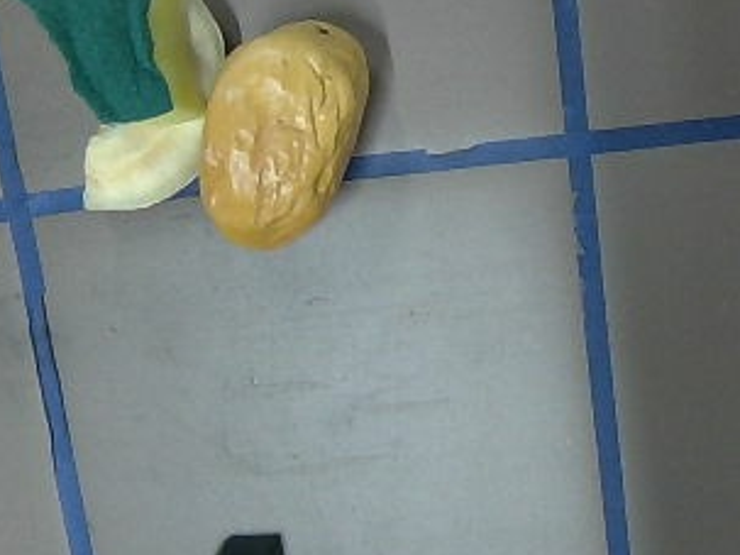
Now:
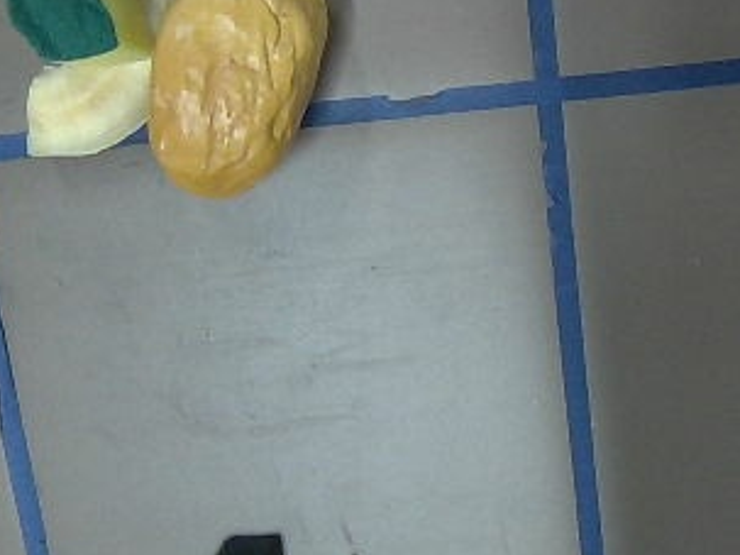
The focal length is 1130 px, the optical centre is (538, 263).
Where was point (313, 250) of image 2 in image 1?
[354, 297]
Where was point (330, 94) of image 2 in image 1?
[371, 148]
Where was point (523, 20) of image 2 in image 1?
[554, 77]
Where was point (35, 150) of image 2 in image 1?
[90, 204]
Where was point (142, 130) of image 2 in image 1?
[193, 185]
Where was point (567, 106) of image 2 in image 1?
[597, 158]
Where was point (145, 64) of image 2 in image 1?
[197, 124]
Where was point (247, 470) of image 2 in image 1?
[290, 509]
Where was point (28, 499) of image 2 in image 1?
[80, 537]
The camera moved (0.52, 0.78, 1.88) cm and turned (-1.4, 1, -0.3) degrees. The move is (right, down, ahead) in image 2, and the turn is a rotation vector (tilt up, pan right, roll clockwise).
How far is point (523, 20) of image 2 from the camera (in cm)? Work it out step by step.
Match in image 1: (554, 77)
Lens distortion: small
With the camera's turn undone = (554, 77) rotated by (1.4, -1, 0.3) degrees = (535, 49)
Parallax in y = 49 - 20 = 29 px
Pixels from centre = 49 - 263 = -214 px
Depth = (focal length * move down - pixels from centre * move ahead) / parallax = (1130 * 0.78 - (-214) * 1.88) / 29 = (881.4 - (-402.32)) / 29 = 1283.72 / 29 = 44.3 cm
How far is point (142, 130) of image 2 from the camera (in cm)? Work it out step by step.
Match in image 1: (193, 185)
Lens distortion: small
With the camera's turn undone = (193, 185) rotated by (1.4, -1, 0.3) degrees = (171, 155)
Parallax in x = 171 - 142 = 29 px
Pixels from centre = 171 - 538 = -367 px
Depth = (focal length * move right - pixels from centre * move ahead) / parallax = (1130 * 0.52 - (-367) * 1.88) / 29 = (587.6 - (-689.96)) / 29 = 1277.56 / 29 = 44.1 cm
